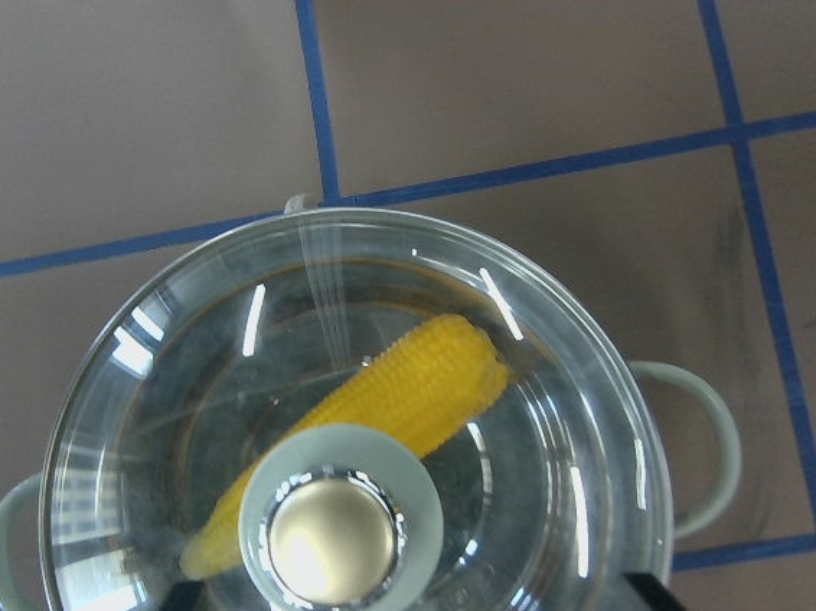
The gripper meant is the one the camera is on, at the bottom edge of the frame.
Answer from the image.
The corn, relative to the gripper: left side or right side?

right

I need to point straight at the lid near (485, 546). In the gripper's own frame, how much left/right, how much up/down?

right by 48 millimetres / down by 53 millimetres

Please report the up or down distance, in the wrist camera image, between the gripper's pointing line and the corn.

up by 33 millimetres

